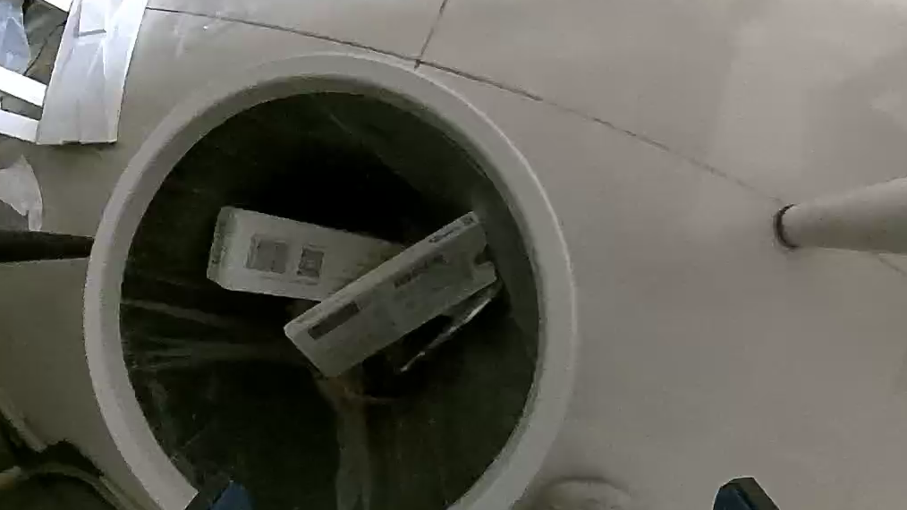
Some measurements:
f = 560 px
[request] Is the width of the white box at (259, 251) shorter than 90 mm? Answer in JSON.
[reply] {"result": true}
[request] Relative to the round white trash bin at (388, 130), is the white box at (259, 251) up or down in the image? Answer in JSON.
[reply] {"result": "down"}
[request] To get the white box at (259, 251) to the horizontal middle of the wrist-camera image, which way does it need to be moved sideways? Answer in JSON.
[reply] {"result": "right"}
